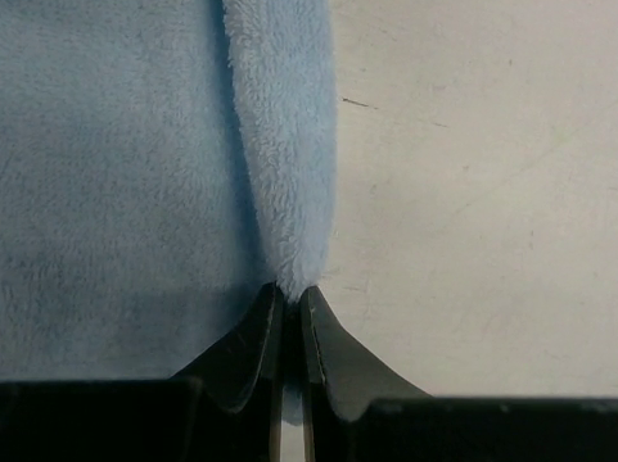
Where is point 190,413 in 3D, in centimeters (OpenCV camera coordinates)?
(-0.8, 1.3, 3.6)

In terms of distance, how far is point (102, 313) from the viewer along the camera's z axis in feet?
0.46

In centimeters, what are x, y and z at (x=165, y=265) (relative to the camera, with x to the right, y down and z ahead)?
(-4.1, 1.0, 14.5)

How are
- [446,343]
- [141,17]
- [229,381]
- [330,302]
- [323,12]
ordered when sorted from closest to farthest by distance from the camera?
1. [229,381]
2. [141,17]
3. [323,12]
4. [330,302]
5. [446,343]

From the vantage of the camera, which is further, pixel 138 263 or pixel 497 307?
pixel 497 307

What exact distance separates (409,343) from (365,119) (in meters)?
0.09

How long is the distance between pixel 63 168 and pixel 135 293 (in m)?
0.04

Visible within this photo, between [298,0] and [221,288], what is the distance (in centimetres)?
8.8

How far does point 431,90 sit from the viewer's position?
0.18 m

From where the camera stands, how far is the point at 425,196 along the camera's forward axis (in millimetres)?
185

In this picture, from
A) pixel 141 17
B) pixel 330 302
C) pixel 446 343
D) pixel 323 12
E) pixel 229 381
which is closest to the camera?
pixel 229 381

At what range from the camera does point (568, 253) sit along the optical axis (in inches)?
8.67

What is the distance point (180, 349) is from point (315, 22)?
10.8cm

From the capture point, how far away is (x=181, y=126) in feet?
0.46

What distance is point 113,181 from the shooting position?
0.442 feet

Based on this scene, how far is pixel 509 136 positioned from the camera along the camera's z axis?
0.20m

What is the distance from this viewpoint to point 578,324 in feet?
0.76

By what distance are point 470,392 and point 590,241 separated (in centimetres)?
8.5

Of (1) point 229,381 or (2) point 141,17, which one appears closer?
(1) point 229,381

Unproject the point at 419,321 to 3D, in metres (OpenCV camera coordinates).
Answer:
(0.042, 0.035, 0.194)

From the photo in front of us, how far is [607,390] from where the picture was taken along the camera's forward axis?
249mm

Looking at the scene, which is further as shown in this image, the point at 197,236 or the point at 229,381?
the point at 197,236
